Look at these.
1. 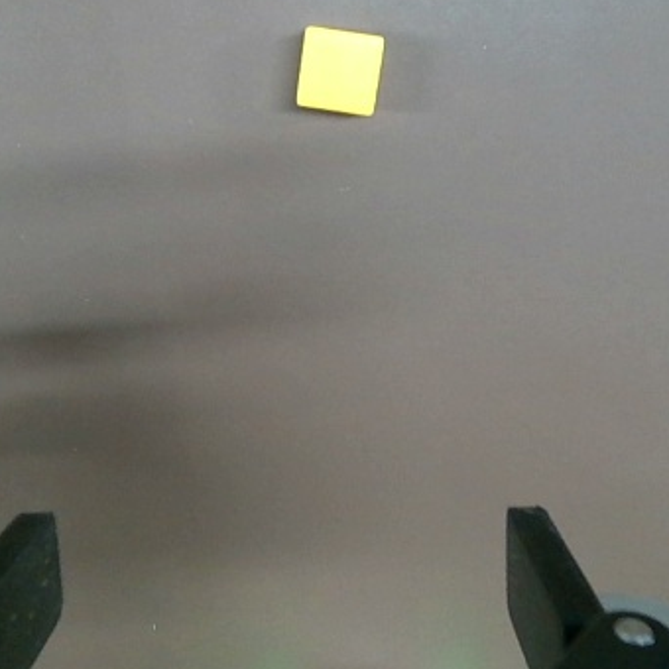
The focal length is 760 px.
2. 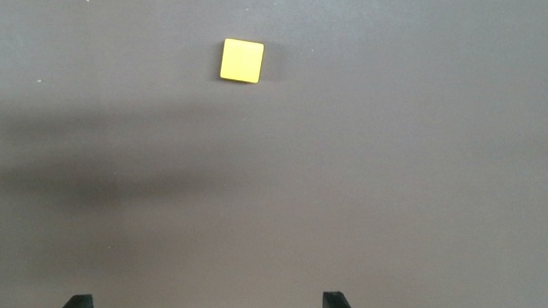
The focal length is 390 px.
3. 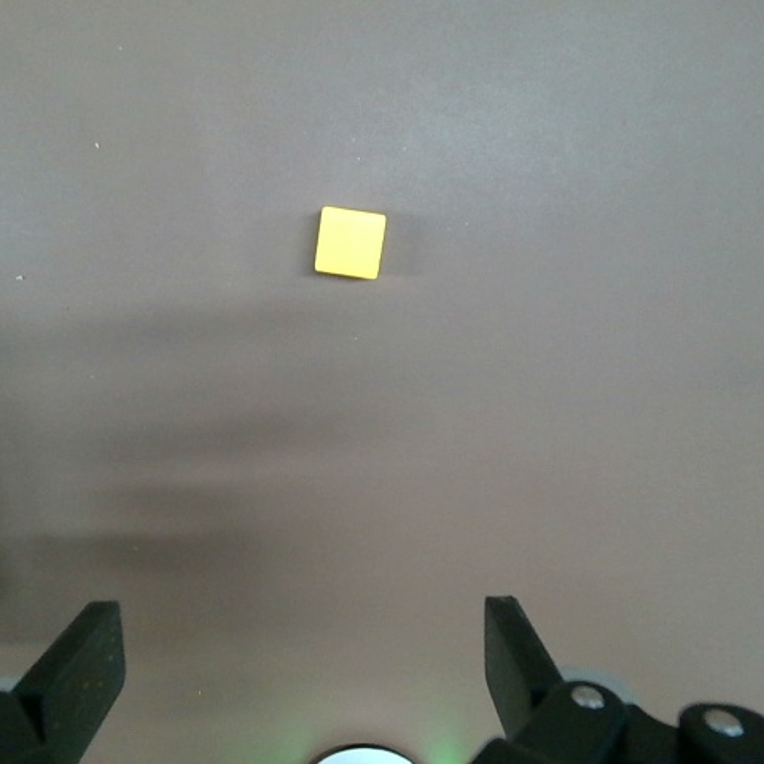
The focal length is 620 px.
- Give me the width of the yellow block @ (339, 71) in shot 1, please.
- Roughly 0.05 metres
